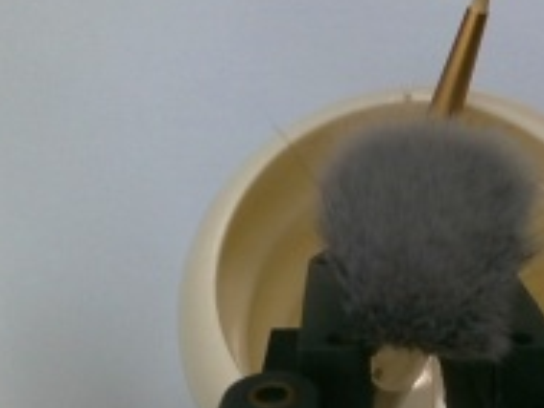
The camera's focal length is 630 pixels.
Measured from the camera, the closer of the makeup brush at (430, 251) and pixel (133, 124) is the makeup brush at (430, 251).
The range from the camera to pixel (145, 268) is 258 mm.
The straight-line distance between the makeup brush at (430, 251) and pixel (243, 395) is 28 mm.
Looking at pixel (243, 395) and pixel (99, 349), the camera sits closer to pixel (243, 395).
